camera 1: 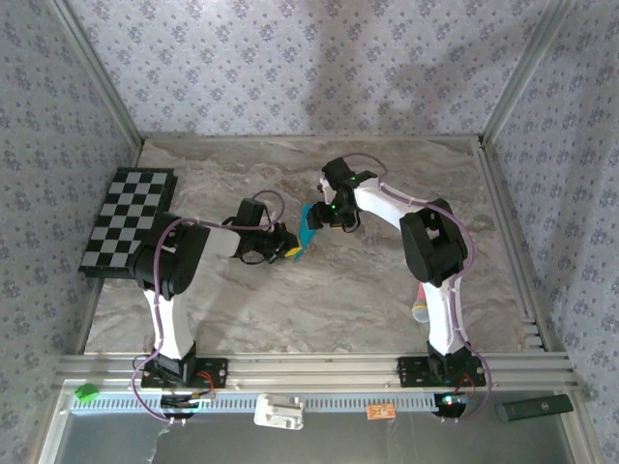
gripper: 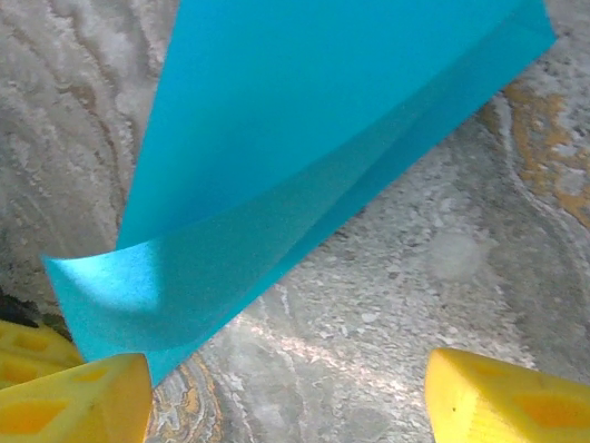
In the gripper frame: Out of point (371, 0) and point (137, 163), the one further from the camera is point (137, 163).
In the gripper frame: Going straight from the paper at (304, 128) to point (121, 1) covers 0.064 m.
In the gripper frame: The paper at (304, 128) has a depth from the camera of 0.104 m.
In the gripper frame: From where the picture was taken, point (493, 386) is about 0.074 m away.
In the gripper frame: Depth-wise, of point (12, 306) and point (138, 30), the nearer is point (138, 30).
